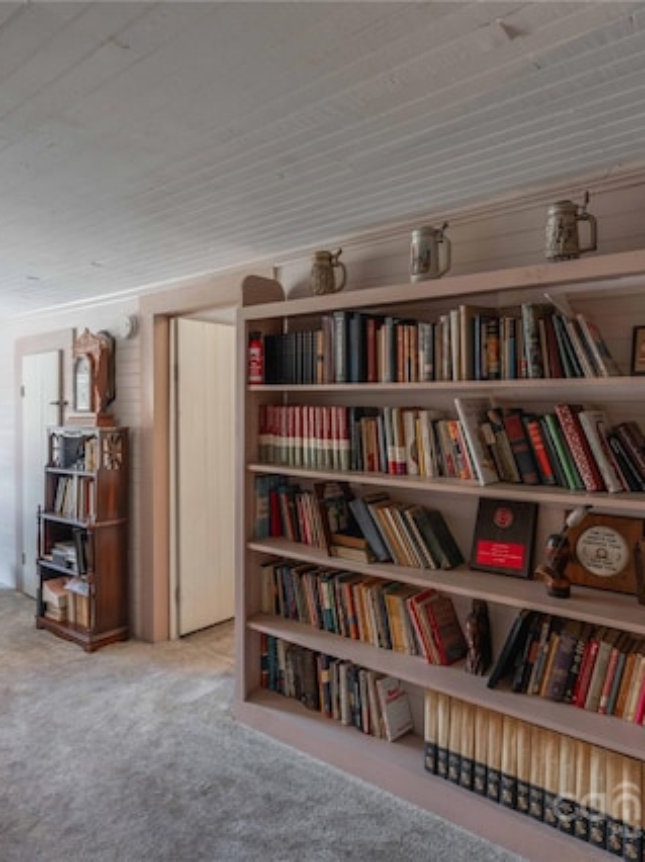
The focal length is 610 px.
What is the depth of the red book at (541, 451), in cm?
208.8
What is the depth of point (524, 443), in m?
2.137
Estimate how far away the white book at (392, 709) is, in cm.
251.6
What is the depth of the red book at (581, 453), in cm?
197.5
